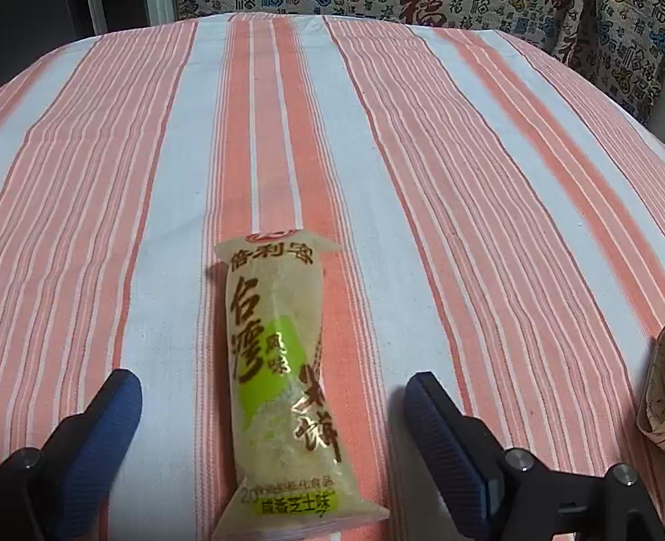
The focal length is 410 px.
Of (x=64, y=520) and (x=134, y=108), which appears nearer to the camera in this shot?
(x=64, y=520)

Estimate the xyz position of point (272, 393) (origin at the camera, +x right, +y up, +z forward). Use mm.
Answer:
(-14, -30, 95)

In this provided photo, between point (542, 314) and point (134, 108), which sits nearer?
point (542, 314)

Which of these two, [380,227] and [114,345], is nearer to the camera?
[114,345]

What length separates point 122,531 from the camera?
7.9 centimetres

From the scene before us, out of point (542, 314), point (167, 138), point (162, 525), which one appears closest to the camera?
point (162, 525)

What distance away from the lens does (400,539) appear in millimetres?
88

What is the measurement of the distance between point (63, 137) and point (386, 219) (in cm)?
15.8

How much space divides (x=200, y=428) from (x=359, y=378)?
0.151ft

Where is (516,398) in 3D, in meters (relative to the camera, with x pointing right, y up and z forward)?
(0.057, -0.039, 0.111)

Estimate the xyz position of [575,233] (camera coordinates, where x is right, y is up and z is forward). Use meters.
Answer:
(0.111, 0.015, 0.161)

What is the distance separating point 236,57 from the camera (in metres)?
0.215

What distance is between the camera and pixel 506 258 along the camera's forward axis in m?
0.144

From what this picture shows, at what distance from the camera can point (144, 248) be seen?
0.128 metres

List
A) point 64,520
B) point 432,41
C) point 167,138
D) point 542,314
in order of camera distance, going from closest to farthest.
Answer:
point 64,520 < point 542,314 < point 167,138 < point 432,41

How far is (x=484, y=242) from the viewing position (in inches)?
5.82

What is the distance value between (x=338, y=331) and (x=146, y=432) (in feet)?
0.204

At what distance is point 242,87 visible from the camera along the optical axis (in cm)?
19.4

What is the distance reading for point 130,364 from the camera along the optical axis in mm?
105

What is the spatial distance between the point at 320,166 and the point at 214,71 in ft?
0.335

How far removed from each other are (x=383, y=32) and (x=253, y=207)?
0.211 m

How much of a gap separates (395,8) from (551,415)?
82.9 cm

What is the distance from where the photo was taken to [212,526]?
0.279 feet
